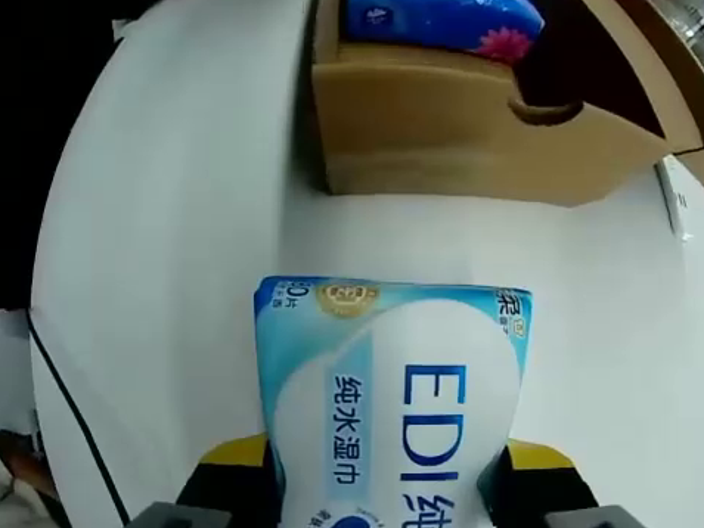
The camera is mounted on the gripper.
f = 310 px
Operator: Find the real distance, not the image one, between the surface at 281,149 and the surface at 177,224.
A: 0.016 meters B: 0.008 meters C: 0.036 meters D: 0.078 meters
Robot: D: 0.078 meters
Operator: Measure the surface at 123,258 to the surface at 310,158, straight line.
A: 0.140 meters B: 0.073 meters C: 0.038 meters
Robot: A: 0.140 meters
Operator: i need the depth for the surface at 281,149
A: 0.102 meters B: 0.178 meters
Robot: B: 0.178 meters
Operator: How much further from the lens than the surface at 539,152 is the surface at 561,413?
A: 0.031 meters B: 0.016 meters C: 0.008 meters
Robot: A: 0.031 meters
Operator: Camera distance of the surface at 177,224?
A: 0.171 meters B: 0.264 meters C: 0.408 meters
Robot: A: 0.171 meters
